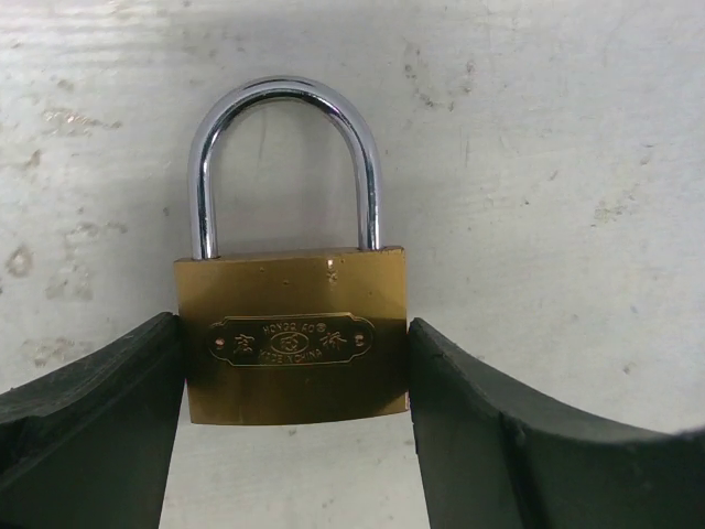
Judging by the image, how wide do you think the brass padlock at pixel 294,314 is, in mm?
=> Probably around 60 mm.
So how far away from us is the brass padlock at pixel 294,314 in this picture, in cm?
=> Maybe 13.3 cm.
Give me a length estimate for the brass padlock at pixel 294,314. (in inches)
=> Approximately 3.8 in.
